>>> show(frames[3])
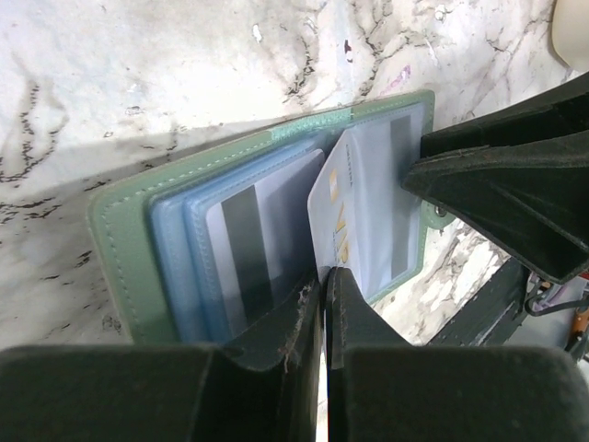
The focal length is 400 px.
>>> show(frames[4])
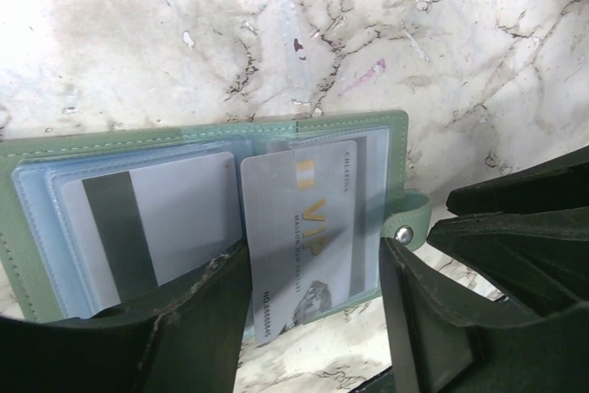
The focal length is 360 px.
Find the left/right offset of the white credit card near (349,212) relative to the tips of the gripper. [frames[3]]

8 mm to the right to line up with the white credit card near (349,212).

